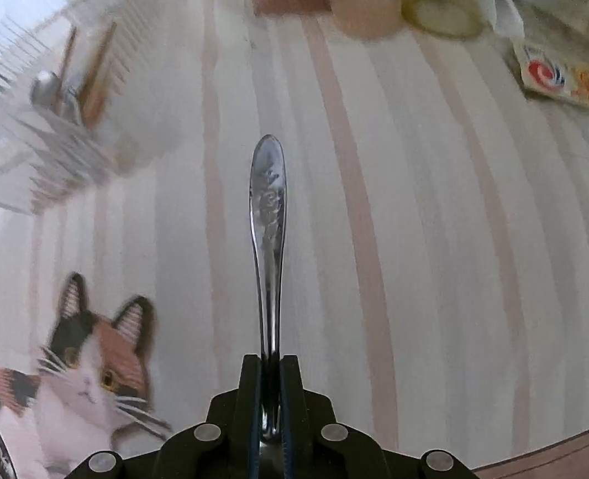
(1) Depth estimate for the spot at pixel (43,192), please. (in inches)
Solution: ~8.4 inches.
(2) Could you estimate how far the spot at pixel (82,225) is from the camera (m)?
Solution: ~0.221 meters.
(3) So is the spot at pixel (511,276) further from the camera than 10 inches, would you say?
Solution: No.
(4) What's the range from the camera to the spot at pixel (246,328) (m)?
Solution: ~0.181 meters.
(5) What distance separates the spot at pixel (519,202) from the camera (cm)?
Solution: ~17.3 centimeters.
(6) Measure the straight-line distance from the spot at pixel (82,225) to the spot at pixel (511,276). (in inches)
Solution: ~11.4 inches.
